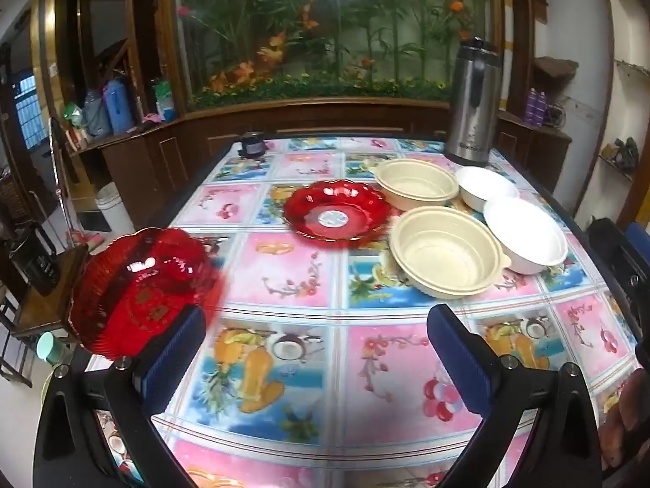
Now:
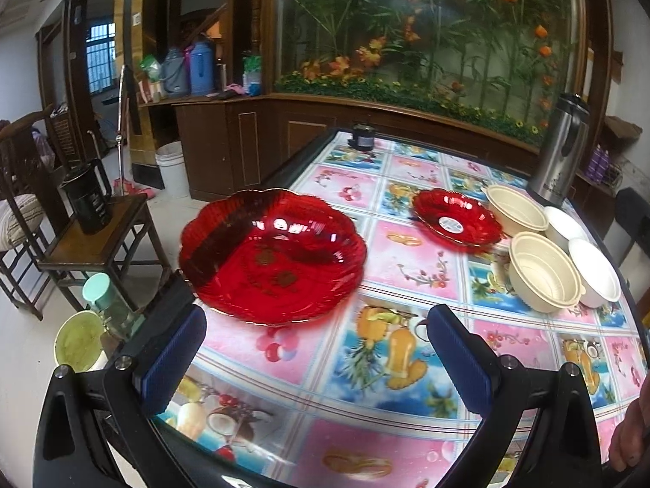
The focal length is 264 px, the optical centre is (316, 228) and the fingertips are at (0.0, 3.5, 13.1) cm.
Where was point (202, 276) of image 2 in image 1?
[96, 325]
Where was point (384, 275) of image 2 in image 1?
[246, 293]
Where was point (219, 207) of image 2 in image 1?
[100, 258]
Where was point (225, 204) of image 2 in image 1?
[104, 255]
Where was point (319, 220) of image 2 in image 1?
[178, 251]
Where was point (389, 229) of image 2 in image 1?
[259, 241]
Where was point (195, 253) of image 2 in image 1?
[85, 306]
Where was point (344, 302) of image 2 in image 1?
[205, 328]
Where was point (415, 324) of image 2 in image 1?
[273, 343]
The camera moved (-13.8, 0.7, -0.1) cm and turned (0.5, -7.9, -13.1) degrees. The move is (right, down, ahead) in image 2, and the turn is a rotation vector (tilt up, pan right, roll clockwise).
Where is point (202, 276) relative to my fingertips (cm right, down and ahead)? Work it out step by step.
Match in image 1: (96, 325)
Lens distortion: too large to triangulate
Depth ≈ 25.6 cm
Right of the camera ≈ -12.0 cm
Down from the camera ≈ 5.0 cm
Offset = (right, down, depth) − fingertips = (-12.0, 5.0, 25.6) − (0.0, 3.5, 13.1) = (-12.0, 1.5, 12.5) cm
Would the fingertips close on that exact spot? no
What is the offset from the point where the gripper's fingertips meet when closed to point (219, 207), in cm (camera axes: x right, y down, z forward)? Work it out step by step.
Match in image 1: (100, 258)
Lens distortion: too large to triangulate
Depth ≈ 30.6 cm
Right of the camera ≈ -11.8 cm
Down from the camera ≈ -2.6 cm
Offset = (right, down, depth) − fingertips = (-11.8, -2.6, 30.6) − (0.0, 3.5, 13.1) = (-11.8, -6.1, 17.5) cm
Would the fingertips close on that exact spot? no
